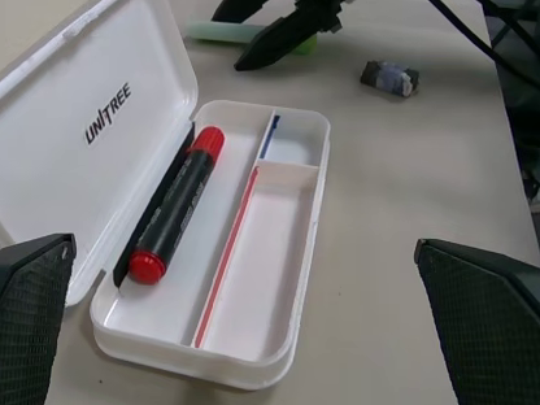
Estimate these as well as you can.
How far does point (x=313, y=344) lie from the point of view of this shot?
I'd say 21.5 cm.

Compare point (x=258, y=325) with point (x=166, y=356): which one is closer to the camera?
Looks like point (x=166, y=356).

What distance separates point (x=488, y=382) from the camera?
Roughly 8.1 cm.

